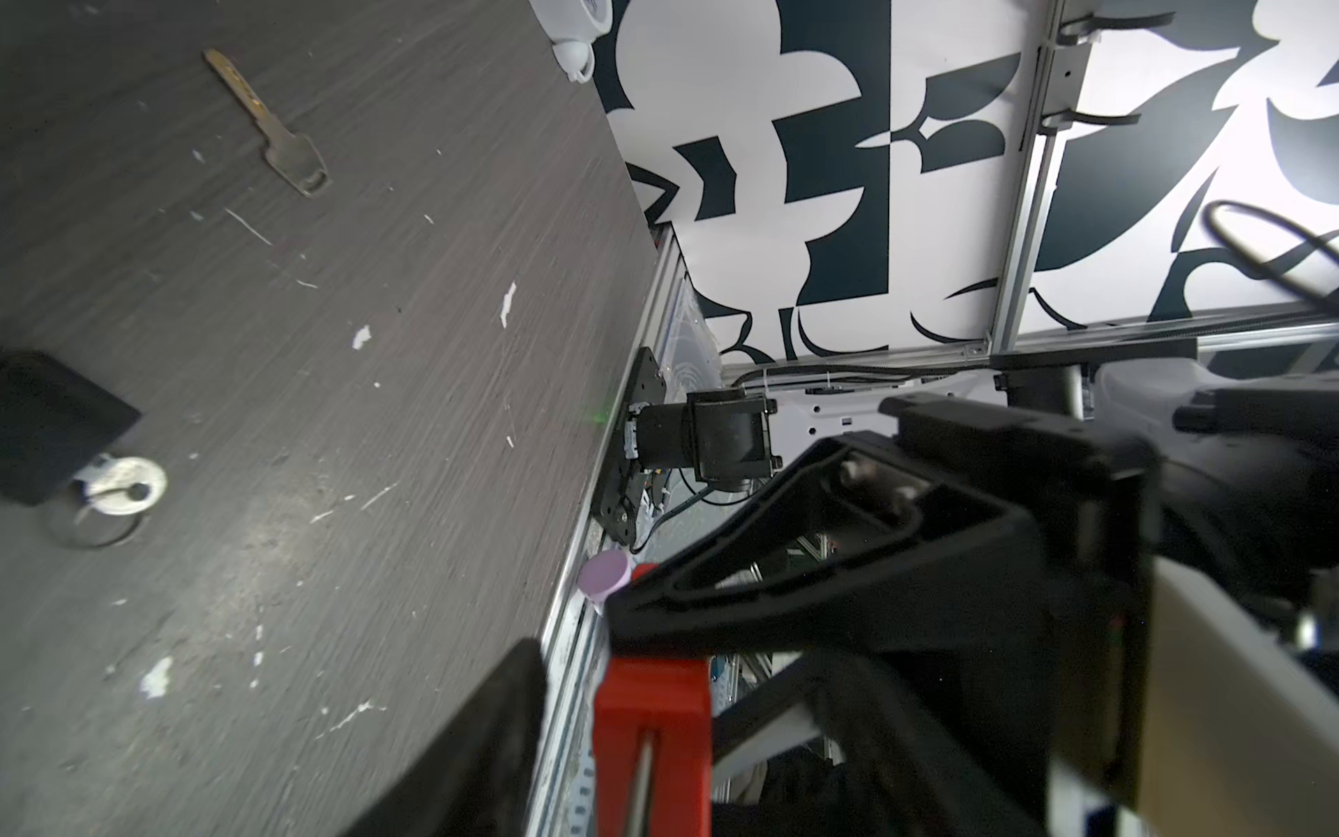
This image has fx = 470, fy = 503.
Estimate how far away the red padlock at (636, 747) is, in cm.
8.0
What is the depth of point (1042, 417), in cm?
9.9
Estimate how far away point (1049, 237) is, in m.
0.586
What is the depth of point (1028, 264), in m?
0.587
